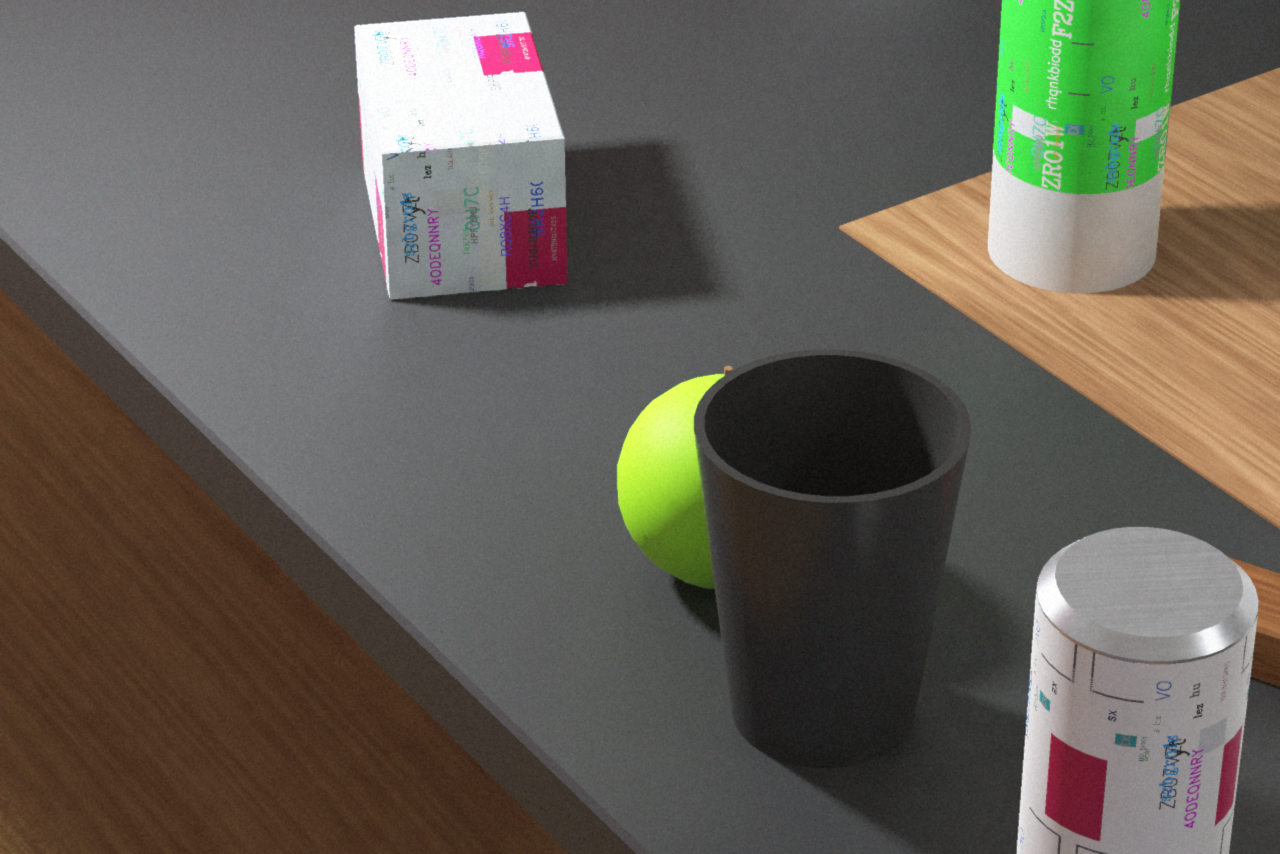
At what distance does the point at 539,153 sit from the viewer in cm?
114.2

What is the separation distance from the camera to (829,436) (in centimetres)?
95.7

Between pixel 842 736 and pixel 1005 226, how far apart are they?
0.935ft

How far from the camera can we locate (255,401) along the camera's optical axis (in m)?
1.111

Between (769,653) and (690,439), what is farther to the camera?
(690,439)

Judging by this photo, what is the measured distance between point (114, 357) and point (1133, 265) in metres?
0.358

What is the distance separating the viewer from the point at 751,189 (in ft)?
4.033

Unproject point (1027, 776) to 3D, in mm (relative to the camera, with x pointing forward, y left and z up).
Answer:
(826, -97, -87)

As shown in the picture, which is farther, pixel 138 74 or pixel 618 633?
pixel 138 74

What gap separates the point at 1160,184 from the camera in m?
1.161

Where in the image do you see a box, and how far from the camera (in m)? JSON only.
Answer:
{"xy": [461, 156], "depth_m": 1.137}

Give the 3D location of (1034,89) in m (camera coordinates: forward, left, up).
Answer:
(1.128, -0.134, 0.115)

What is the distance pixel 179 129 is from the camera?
1.271m

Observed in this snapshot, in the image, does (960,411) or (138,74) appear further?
(138,74)

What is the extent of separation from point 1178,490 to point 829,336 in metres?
0.143

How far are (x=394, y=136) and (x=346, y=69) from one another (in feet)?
0.587

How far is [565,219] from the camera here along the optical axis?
45.59 inches

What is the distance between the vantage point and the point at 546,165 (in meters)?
1.145
